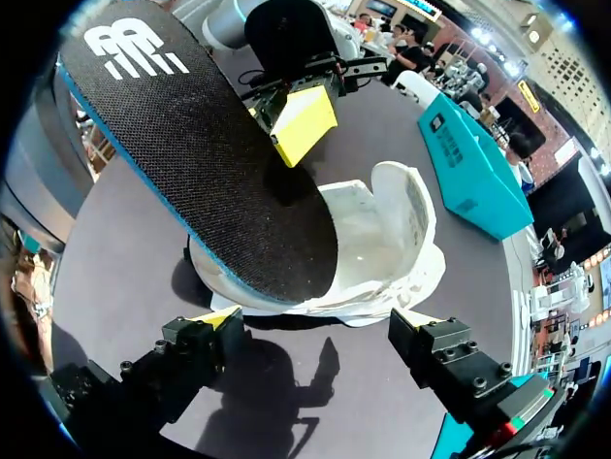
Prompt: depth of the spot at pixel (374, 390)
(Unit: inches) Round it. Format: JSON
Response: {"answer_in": 7}

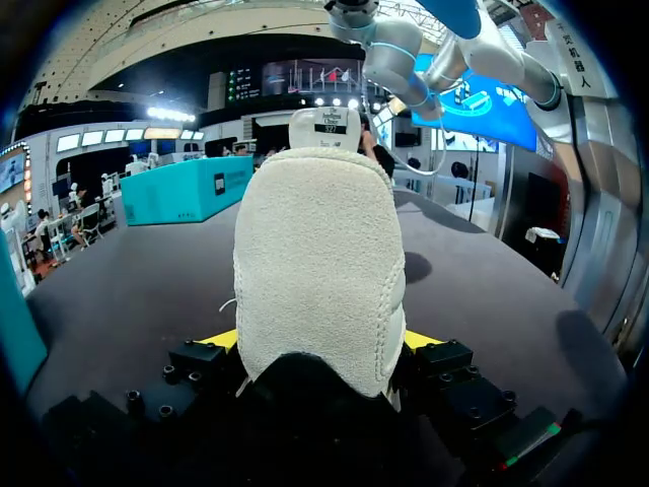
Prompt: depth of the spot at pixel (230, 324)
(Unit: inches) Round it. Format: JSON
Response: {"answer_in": 6}

